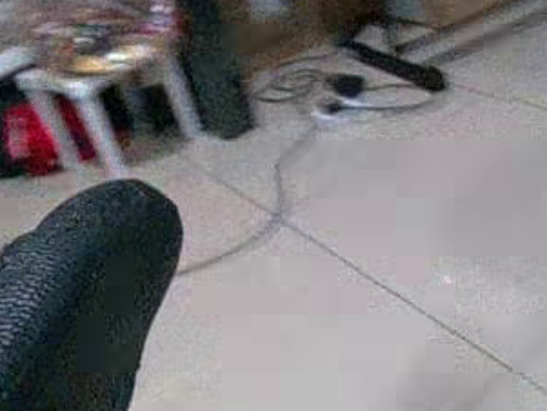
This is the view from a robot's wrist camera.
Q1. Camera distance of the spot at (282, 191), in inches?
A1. 54.9 in

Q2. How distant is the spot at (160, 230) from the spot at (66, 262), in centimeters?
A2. 2.9 cm

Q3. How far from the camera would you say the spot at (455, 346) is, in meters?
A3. 0.938 m

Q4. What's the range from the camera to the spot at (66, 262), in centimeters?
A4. 7.4 cm

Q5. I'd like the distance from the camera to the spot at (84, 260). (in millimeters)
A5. 75 mm

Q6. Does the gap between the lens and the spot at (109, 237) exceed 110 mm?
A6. No

